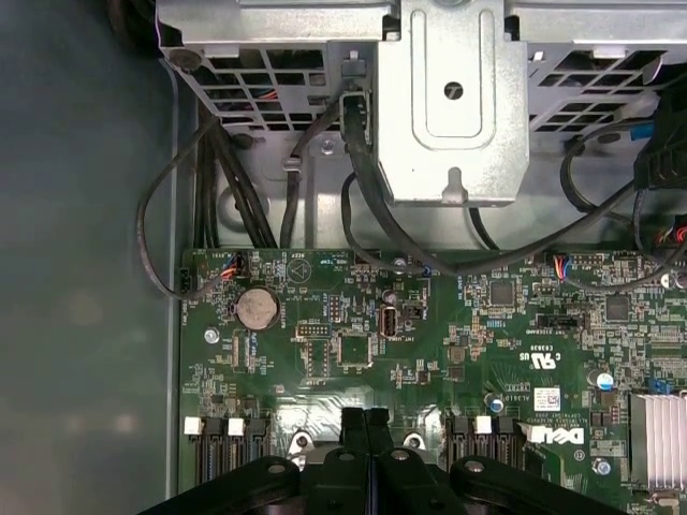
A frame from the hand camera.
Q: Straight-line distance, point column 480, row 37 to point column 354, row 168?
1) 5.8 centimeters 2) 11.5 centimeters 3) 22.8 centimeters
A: 1)
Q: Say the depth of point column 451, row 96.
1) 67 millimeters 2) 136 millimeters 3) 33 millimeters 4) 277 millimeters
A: 2)
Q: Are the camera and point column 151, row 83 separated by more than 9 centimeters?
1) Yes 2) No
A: 1)
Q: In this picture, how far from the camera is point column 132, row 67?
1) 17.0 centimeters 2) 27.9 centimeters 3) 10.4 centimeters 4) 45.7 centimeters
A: 1)
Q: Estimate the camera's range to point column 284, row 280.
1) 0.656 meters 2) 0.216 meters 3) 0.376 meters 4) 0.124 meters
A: 2)
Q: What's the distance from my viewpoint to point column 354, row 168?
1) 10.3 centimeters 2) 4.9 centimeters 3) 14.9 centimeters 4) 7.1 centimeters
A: 3)
